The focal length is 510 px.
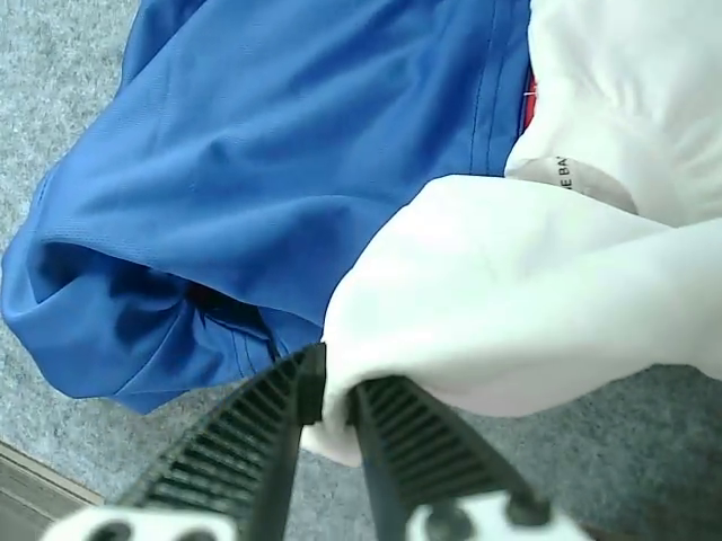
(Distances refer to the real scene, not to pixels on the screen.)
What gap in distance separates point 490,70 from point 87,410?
0.271 meters

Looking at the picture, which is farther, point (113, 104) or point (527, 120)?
point (113, 104)

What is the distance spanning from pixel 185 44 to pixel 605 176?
7.10 inches

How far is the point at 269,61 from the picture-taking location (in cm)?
21.9

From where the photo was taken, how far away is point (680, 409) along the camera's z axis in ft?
0.676

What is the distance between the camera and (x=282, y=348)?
0.232m

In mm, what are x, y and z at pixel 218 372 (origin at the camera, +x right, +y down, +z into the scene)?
(-66, 47, 240)

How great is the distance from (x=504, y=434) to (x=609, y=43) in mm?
158

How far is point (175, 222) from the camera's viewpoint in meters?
0.207

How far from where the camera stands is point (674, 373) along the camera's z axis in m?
0.207

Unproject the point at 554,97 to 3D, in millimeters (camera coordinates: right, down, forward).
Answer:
(66, -59, 173)

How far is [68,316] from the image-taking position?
0.212m

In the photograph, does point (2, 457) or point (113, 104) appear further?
point (2, 457)

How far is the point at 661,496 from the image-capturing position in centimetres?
20.6

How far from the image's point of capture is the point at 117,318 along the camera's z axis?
0.213 metres

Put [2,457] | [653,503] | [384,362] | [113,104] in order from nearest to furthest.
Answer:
1. [384,362]
2. [653,503]
3. [113,104]
4. [2,457]

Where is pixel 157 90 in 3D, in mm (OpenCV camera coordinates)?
(-89, -80, 225)

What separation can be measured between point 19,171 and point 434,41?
0.248 m

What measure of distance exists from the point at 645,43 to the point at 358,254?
13.0 cm

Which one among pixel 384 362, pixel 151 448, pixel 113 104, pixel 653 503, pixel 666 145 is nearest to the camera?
pixel 384 362

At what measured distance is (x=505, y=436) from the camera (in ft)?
0.727

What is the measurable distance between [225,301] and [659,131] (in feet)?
0.629

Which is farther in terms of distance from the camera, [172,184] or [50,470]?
[50,470]
